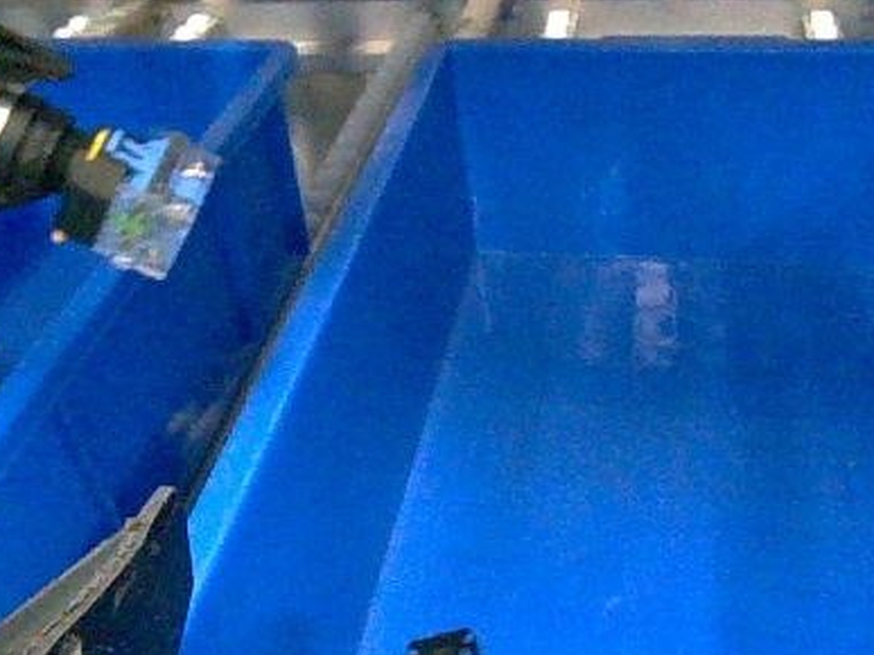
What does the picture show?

A black gripper-like device holds a small, clear, colorful package near two blue bins.

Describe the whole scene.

Two deep blue bins sit side by side, and the one on the right looks empty. At the upper left, a black mechanical arm holds a small, shiny package with colorful markings over the left bin. Grey metal parts and a few bright white spots are visible behind the bins.

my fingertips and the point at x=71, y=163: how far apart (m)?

0.191

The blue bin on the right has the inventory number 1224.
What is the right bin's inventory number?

The right bin's inventory number is 1224.

